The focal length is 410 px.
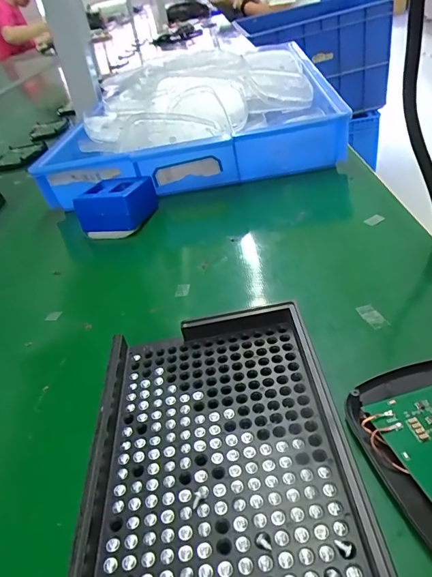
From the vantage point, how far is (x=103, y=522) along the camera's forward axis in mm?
140

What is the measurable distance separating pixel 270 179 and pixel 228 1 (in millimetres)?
2175

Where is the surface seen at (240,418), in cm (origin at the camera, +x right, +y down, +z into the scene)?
(0.9, 5.1, 16.2)

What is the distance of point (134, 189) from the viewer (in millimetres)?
331

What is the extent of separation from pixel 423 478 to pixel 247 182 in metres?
0.288

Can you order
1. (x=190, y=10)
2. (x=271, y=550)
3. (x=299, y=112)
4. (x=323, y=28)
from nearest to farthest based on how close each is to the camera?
(x=271, y=550) < (x=299, y=112) < (x=323, y=28) < (x=190, y=10)

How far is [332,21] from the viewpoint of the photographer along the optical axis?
1472 millimetres

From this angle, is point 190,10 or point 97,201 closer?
point 97,201

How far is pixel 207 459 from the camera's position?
0.497ft

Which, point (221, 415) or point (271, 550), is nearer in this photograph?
point (271, 550)

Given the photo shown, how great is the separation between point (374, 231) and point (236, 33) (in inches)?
69.66

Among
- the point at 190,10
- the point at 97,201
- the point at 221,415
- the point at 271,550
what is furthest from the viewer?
the point at 190,10

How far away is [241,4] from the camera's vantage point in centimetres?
206.8

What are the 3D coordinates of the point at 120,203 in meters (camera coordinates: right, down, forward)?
(-0.074, -0.066, 0.320)

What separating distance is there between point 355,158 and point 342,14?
57.85 inches

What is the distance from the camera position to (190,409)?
0.561ft

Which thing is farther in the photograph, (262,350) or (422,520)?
(262,350)

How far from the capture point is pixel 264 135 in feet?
1.118

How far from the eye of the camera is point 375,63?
5.218 feet

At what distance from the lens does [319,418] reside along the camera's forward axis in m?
0.155

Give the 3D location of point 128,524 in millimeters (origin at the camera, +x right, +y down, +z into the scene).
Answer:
(-29, 79, 138)

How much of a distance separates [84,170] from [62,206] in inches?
1.95
